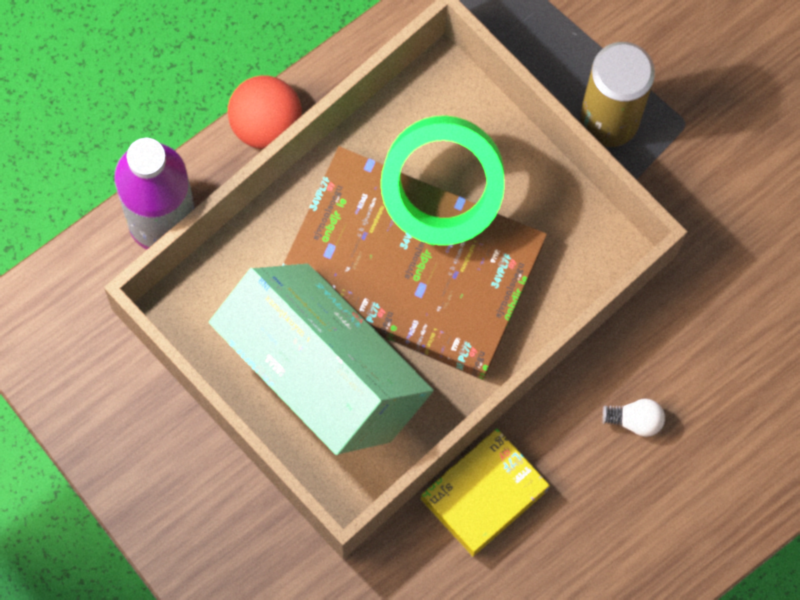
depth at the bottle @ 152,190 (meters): 2.17
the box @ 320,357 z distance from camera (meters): 2.14
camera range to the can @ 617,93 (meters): 2.21
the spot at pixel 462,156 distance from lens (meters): 2.33
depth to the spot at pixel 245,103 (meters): 2.28
